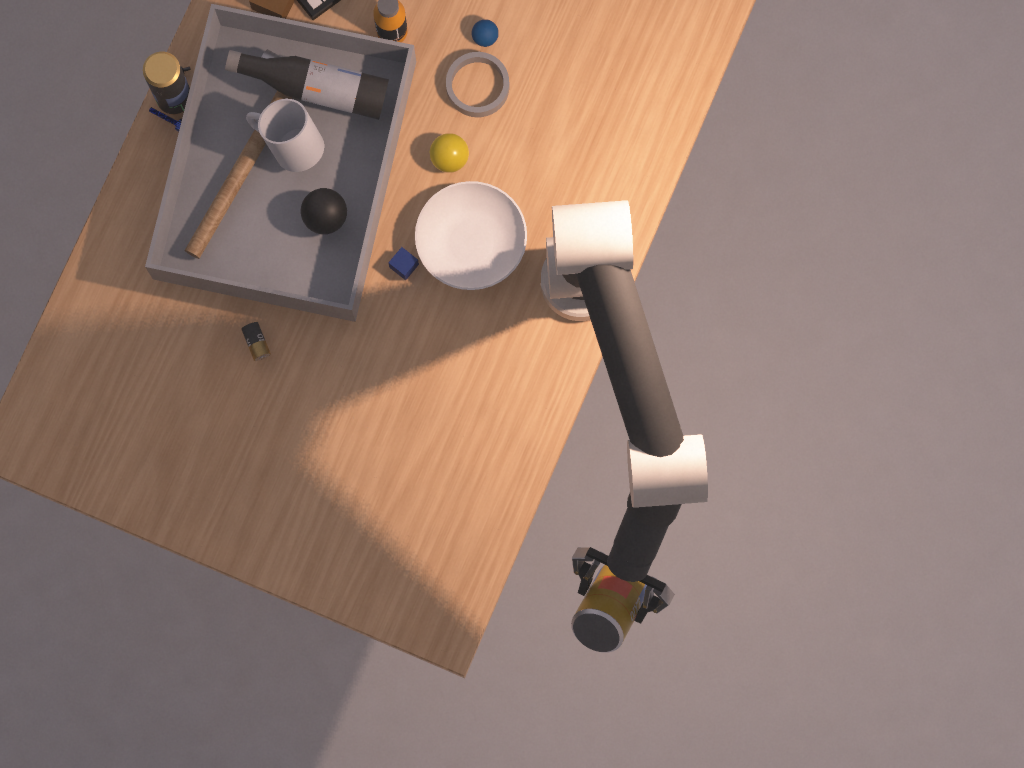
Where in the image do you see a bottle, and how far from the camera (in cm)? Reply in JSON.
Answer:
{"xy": [315, 82], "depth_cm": 350.0}

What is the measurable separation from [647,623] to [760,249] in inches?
28.05

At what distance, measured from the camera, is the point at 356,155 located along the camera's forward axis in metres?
3.569

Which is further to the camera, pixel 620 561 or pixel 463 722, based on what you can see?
pixel 463 722

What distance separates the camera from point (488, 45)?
11.754ft

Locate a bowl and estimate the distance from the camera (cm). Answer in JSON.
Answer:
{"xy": [471, 235], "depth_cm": 354.4}

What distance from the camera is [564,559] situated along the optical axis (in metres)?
4.349

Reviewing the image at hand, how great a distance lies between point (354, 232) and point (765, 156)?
118.8cm

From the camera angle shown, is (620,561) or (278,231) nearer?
(620,561)

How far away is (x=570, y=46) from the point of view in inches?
141.85

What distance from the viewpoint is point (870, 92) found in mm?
4515

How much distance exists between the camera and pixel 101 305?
3.531 metres

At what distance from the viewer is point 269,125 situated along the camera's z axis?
3.513m

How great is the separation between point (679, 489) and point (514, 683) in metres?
1.297

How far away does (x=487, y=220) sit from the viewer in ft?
11.638

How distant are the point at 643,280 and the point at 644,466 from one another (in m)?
1.397

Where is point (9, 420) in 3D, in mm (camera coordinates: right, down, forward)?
(-717, 52, 3499)

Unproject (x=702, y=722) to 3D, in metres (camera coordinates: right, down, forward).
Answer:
(0.333, 0.592, 4.292)

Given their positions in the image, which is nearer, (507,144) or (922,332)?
(507,144)
